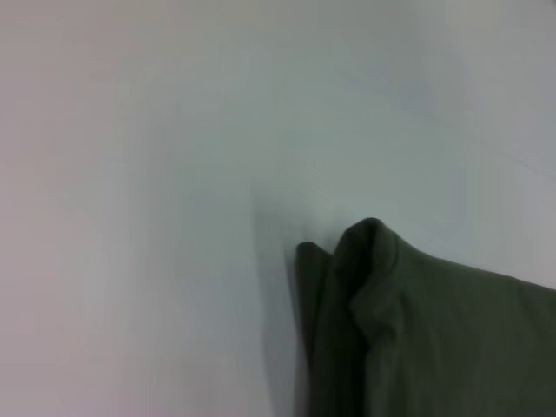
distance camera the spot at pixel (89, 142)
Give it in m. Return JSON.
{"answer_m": 0.241}
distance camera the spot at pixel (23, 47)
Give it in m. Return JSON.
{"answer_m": 0.246}
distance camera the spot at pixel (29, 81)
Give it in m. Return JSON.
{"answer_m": 0.238}
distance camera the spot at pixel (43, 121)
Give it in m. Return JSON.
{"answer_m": 0.232}
